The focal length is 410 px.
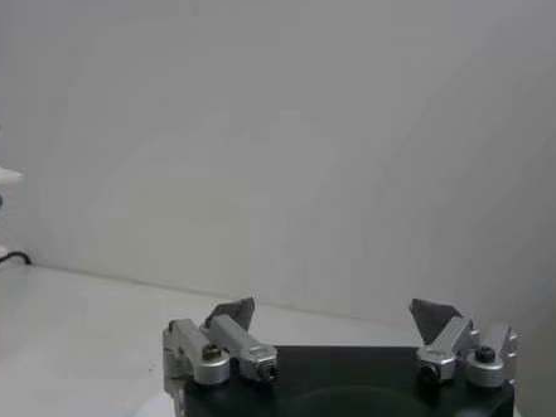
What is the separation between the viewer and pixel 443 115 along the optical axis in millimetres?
516

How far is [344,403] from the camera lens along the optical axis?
0.130m

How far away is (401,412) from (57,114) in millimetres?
640

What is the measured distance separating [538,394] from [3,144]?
86.9cm

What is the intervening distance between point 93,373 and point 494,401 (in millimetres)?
393

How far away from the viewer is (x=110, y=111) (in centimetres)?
60.4

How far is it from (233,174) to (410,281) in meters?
0.288

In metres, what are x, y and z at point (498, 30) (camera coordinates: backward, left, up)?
(-0.486, -0.273, 0.220)

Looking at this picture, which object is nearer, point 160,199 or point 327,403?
point 327,403

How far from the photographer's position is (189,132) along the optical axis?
58.5 cm

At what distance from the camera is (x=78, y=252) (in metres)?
0.646

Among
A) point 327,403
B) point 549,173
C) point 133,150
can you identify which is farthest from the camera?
point 133,150

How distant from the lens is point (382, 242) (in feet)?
1.838

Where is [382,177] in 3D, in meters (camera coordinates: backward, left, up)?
(-0.544, -0.141, 0.042)

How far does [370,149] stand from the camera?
1.773ft

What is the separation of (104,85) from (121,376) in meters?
0.393

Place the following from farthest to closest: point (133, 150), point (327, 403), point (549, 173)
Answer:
1. point (133, 150)
2. point (549, 173)
3. point (327, 403)

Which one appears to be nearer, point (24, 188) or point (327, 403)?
point (327, 403)

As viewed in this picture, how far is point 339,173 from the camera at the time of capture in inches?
21.81

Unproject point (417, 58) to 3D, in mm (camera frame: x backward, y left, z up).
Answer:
(-509, -178, 190)

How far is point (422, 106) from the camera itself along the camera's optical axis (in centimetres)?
51.8

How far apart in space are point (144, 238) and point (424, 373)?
0.539m

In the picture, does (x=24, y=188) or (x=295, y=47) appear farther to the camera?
(x=24, y=188)
